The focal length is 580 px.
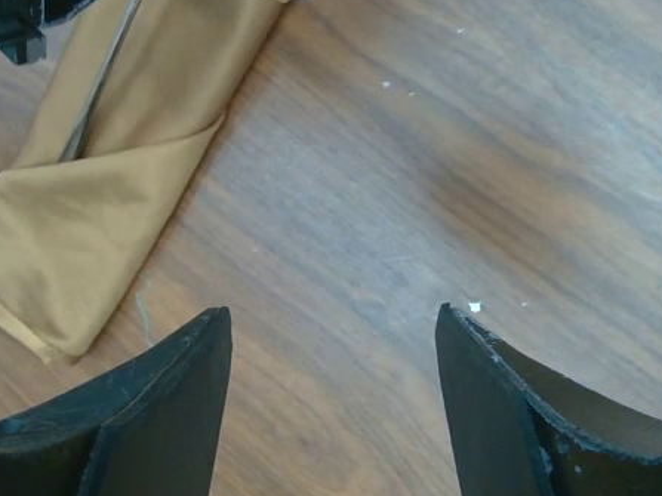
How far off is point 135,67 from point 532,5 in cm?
18.2

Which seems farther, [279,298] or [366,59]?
[279,298]

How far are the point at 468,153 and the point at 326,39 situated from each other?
81 millimetres

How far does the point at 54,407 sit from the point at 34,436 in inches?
0.61

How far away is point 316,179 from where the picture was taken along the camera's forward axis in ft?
0.894

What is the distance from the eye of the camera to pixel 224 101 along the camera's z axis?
0.274 meters

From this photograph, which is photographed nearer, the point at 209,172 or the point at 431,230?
the point at 431,230

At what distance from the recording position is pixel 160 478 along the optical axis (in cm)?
9.1

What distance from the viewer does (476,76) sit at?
0.241 m

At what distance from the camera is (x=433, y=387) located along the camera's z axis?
0.891 feet

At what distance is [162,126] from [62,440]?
0.758 ft

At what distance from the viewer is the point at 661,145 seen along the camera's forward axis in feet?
0.731

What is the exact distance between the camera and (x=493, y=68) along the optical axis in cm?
23.8

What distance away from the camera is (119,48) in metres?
0.286

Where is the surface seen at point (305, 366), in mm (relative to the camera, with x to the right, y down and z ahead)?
(-12, 59, 292)

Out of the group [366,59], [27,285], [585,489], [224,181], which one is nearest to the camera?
[585,489]

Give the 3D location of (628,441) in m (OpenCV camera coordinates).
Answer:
(0.033, 0.022, 0.064)

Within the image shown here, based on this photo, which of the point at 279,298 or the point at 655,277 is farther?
the point at 279,298

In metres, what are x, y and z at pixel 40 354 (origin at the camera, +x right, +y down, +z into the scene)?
(-0.170, 0.063, 0.341)

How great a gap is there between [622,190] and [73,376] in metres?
0.309

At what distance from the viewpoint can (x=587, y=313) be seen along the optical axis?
24.3 cm

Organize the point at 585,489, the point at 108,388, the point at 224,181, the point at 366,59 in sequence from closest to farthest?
the point at 585,489
the point at 108,388
the point at 366,59
the point at 224,181

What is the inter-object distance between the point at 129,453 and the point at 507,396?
0.055m
